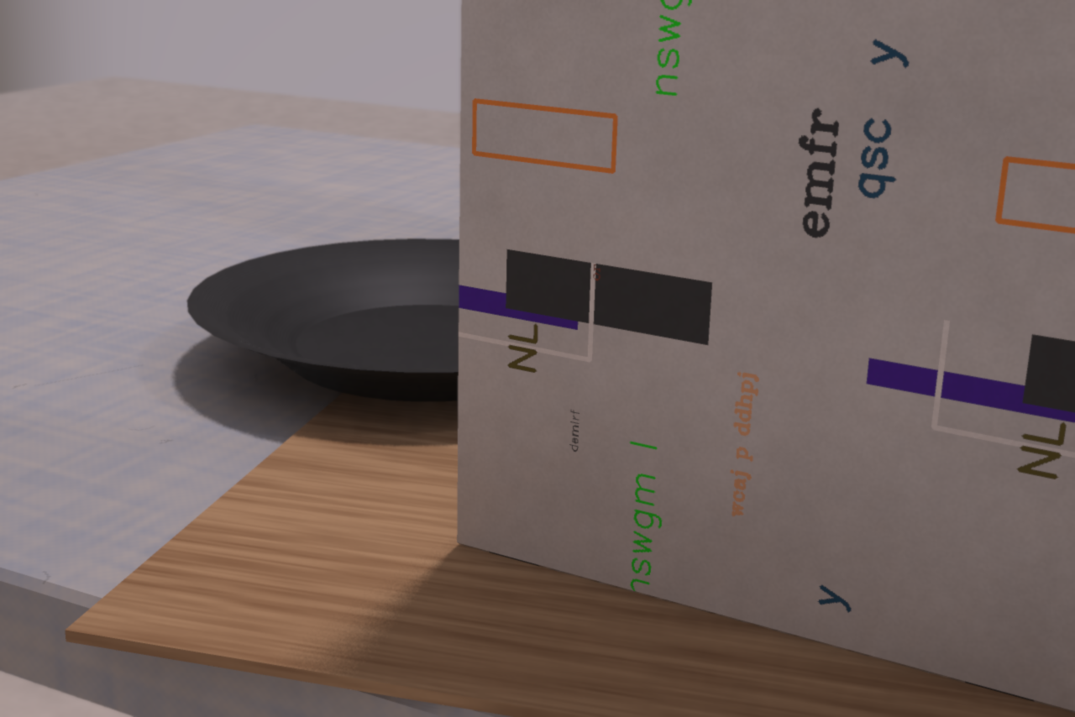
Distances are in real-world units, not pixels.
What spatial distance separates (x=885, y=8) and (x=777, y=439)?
85 mm

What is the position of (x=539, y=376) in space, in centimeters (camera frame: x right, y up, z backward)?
(0.0, -0.4, -30.8)

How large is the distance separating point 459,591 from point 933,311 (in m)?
0.117

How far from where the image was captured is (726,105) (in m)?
0.271

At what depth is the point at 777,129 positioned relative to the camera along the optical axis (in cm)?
26.8

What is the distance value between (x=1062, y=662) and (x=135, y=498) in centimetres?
21.8

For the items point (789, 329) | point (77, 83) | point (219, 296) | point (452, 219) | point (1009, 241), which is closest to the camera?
point (1009, 241)

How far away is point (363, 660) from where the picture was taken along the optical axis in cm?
28.3

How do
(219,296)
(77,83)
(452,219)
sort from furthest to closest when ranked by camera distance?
(77,83) → (452,219) → (219,296)

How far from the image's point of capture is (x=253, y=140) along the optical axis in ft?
2.726

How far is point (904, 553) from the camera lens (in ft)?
0.914

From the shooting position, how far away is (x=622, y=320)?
29.5 centimetres

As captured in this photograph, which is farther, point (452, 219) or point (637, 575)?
point (452, 219)

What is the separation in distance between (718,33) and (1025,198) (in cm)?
6.3

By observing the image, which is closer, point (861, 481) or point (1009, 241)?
point (1009, 241)

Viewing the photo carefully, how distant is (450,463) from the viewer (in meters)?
0.378

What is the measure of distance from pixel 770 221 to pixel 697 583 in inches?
3.14

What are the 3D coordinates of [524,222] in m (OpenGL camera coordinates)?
(-0.003, 0.028, -0.300)

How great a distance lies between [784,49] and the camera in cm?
26.3

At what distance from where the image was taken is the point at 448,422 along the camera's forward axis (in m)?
0.406

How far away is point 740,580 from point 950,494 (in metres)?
0.049

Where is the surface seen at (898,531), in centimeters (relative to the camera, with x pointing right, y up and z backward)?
(6.9, -3.3, -27.8)
